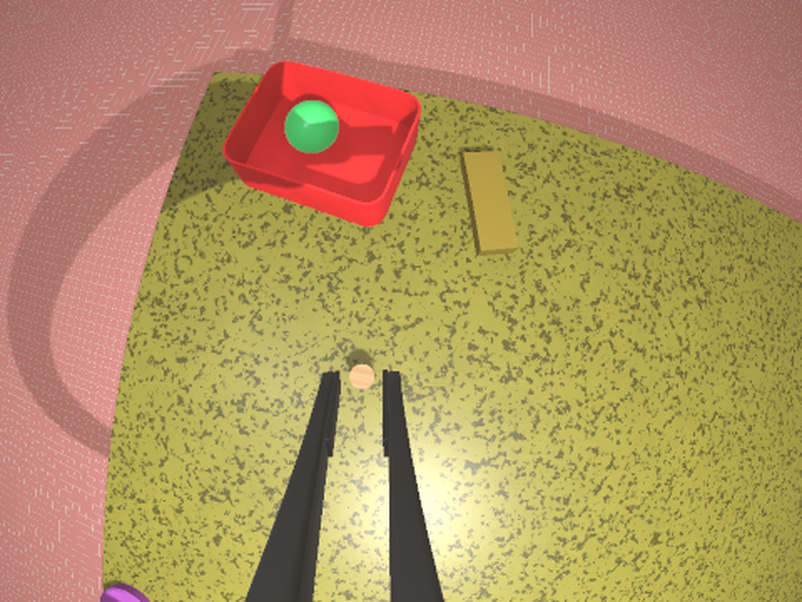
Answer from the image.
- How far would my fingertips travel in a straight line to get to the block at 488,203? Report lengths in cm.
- About 37.8 cm.
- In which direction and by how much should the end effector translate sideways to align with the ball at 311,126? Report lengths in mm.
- 73 mm to the left.
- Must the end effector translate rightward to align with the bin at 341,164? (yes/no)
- No.
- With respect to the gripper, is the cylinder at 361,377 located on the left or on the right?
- Left.
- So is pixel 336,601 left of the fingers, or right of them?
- Left.
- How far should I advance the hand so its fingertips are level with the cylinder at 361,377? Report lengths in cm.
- About 22.9 cm.
